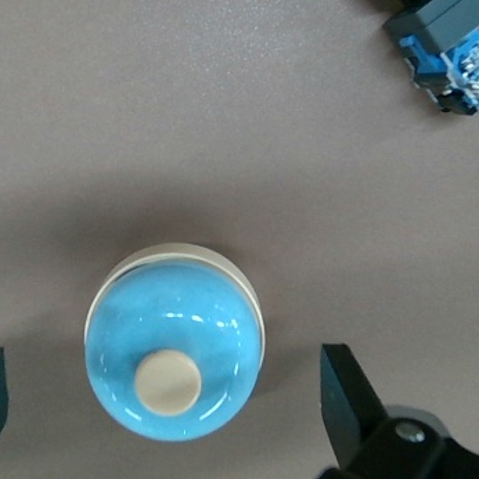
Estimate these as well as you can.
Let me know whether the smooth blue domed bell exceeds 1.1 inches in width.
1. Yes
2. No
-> 1
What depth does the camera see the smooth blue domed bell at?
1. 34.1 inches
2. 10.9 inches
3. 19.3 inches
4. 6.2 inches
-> 4
